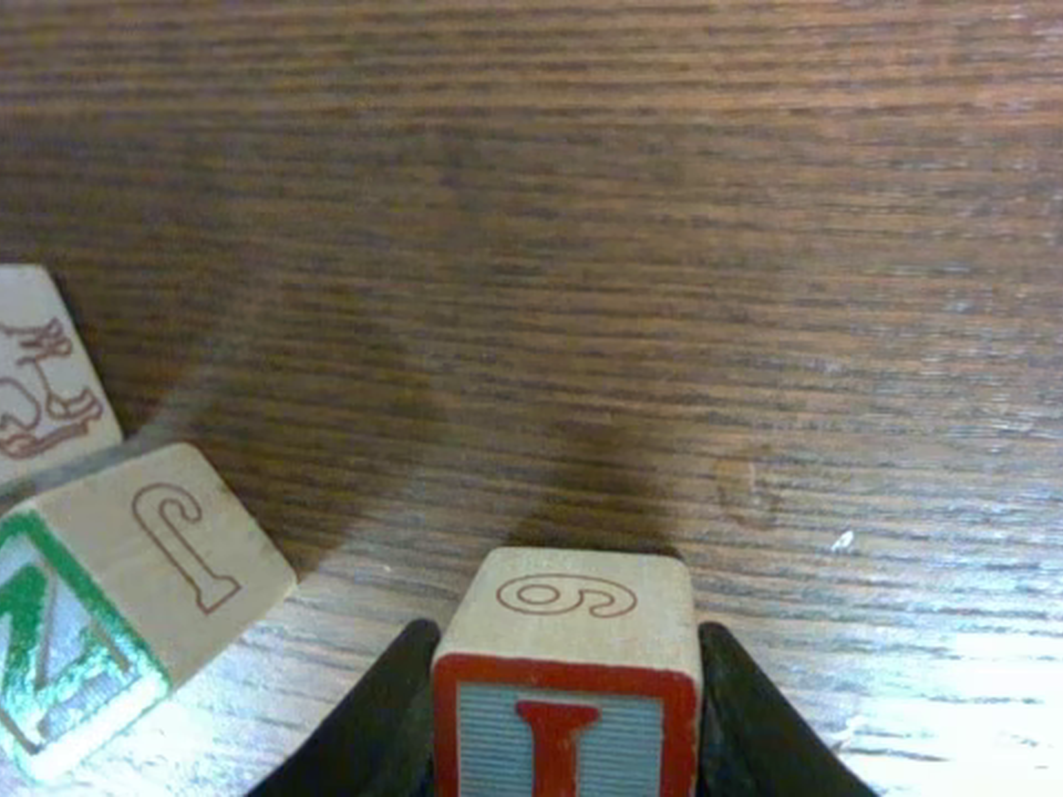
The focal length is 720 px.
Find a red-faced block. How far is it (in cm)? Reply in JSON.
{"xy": [570, 649], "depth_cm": 7.6}
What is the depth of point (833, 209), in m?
0.095
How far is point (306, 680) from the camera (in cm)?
12.1
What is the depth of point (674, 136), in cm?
9.7
